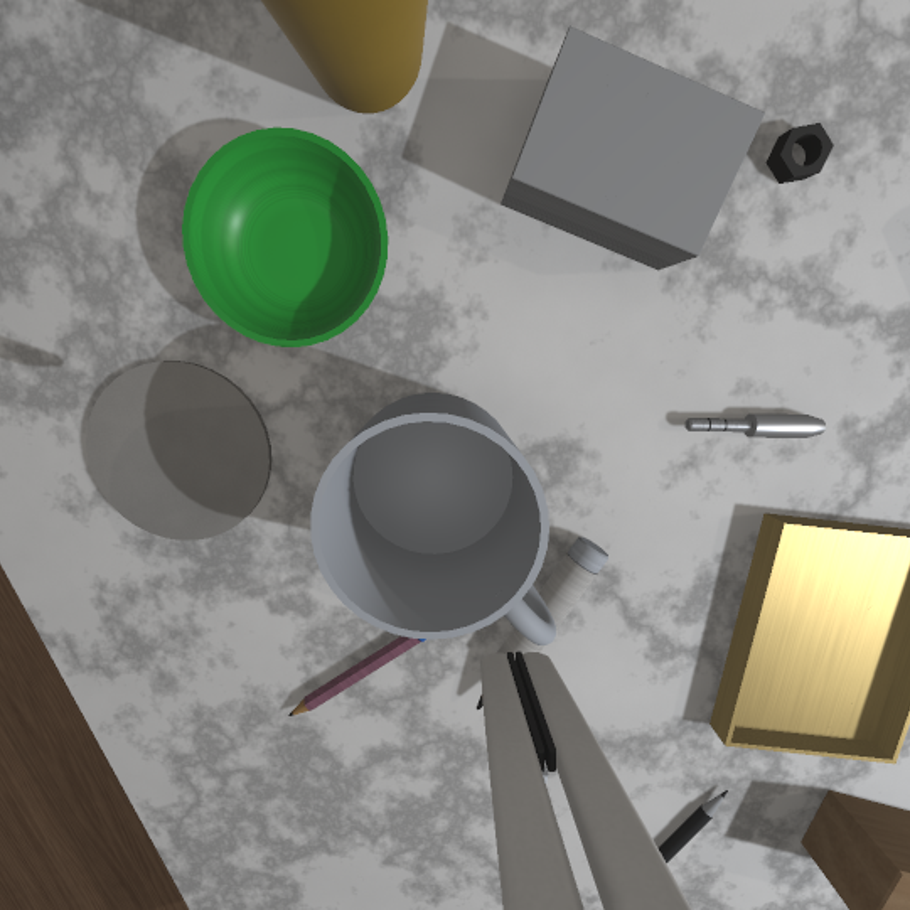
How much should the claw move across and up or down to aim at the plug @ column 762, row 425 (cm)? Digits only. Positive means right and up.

14.0, 3.6

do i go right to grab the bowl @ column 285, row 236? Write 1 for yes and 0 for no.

0

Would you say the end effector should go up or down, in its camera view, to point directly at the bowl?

up

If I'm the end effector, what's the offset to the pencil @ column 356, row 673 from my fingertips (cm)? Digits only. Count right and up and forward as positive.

-5.5, -9.7, 14.8

